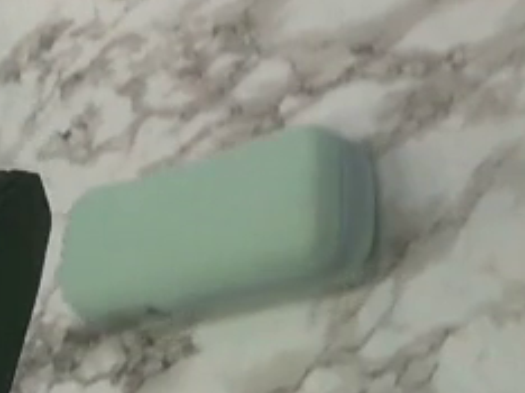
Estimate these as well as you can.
The scene depth at the mint-green case @ [216, 227] is 409 mm.
The real width of the mint-green case @ [216, 227] is roughly 73 mm.
